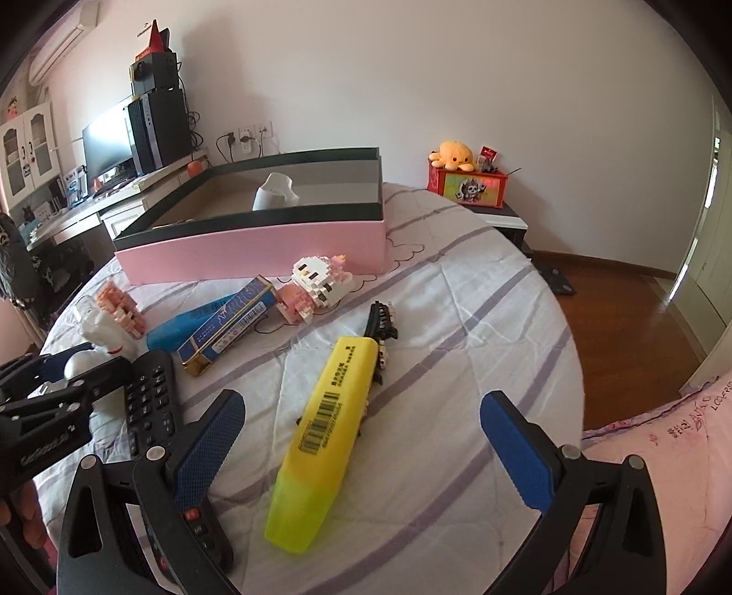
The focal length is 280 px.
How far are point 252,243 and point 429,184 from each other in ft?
4.068

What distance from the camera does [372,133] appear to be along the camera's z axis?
1108 mm

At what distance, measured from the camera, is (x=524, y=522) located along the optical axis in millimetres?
83

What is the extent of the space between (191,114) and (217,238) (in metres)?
1.428

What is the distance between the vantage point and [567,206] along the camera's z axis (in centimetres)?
124.8

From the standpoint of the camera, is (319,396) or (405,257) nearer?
(319,396)

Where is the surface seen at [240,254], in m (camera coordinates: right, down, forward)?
(-0.100, -0.049, 0.216)

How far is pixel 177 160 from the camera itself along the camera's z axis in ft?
3.059

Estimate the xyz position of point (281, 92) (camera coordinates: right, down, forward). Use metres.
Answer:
(-0.360, -1.009, 0.958)

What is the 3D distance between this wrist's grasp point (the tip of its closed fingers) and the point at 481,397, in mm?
64

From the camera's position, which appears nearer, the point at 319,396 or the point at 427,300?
the point at 319,396

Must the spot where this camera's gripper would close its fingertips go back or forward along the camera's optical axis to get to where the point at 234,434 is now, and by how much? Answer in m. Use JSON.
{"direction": "back", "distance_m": 0.036}

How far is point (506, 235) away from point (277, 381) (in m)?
1.167

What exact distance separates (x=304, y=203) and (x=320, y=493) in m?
0.333

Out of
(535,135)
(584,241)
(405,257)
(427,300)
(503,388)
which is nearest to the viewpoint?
(503,388)

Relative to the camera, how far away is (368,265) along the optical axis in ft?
0.719

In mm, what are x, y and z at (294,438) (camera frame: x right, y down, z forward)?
(-28, 53, 109)

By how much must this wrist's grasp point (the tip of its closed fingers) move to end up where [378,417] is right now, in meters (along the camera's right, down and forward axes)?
(0.008, 0.015, 0.004)

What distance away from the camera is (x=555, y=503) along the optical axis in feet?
0.139

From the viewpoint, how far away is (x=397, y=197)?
1.121ft

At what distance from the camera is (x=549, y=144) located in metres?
1.026

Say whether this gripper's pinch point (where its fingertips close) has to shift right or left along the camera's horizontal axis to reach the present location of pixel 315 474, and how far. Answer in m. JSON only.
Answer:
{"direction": "left", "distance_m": 0.018}

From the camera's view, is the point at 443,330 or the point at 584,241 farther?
the point at 584,241

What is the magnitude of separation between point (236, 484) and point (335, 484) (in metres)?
0.053

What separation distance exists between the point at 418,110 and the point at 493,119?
0.373m

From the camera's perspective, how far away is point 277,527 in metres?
0.083

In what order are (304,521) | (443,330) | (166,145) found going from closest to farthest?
1. (304,521)
2. (443,330)
3. (166,145)
